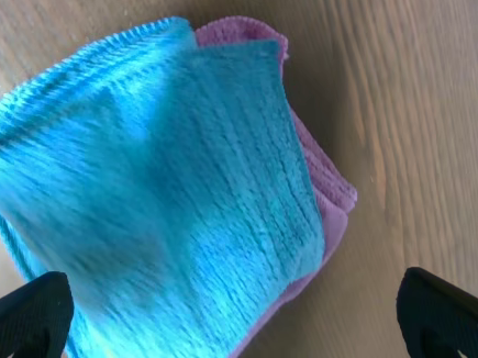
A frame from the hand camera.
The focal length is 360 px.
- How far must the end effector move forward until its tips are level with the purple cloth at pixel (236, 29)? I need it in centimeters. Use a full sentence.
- The axial distance from the jaws to the purple cloth at pixel (236, 29) is 10.0 centimeters.
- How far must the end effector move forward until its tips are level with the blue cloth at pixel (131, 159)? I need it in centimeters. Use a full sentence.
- The axial distance from the jaws to the blue cloth at pixel (131, 159) is 5.3 centimeters.
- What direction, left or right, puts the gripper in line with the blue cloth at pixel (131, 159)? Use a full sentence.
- To reach the blue cloth at pixel (131, 159), the hand has to go left.
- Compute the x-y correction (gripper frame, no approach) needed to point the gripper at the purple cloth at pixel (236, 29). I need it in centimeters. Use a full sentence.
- In the tool frame, pointing the fingers straight at the purple cloth at pixel (236, 29) calls for a shift of 0.4 centimeters to the right and 5.5 centimeters up.
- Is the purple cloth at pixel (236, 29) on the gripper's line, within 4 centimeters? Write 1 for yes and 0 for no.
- 0
